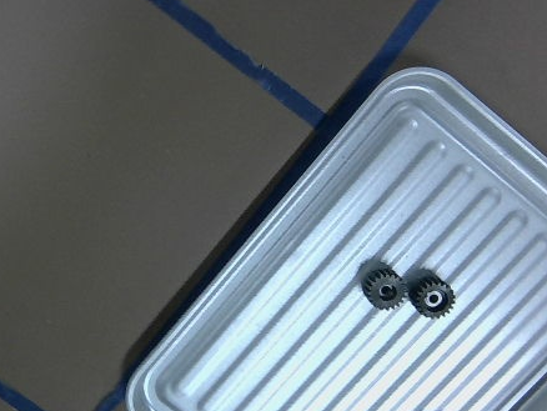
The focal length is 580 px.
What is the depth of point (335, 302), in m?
0.328
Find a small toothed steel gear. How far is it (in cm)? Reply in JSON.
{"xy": [384, 287], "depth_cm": 31.9}
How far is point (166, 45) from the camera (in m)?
0.310
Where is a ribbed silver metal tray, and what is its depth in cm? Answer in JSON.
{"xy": [286, 389], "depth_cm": 33.9}
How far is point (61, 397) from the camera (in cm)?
34.8
